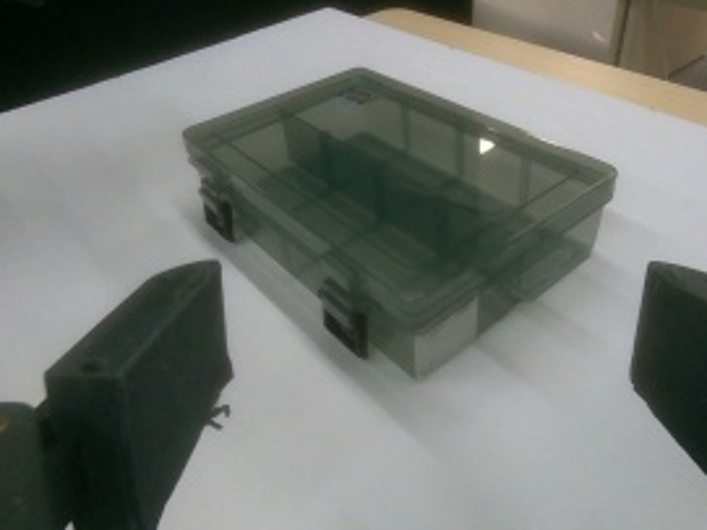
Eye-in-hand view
Prompt: Am I right that the box is wider than 12 centimetres?
Response: yes

Prompt: distance from camera to the box?
Response: about 29.4 centimetres

